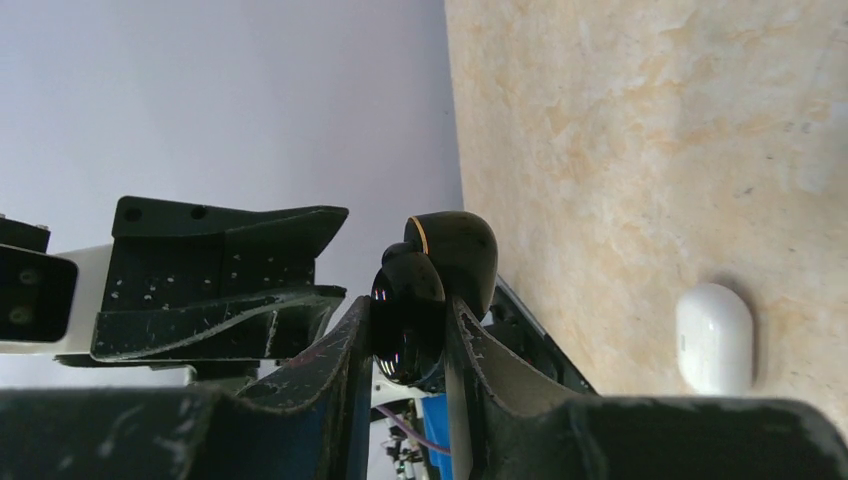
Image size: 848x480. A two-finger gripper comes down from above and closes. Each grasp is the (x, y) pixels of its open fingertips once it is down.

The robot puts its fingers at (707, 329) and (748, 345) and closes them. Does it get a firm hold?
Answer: No

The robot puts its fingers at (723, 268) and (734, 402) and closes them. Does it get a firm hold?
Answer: Yes

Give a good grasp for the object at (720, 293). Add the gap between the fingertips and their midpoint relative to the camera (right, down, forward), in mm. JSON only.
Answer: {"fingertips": [[718, 267], [729, 400]], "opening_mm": 77, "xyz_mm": [164, 51, 234]}

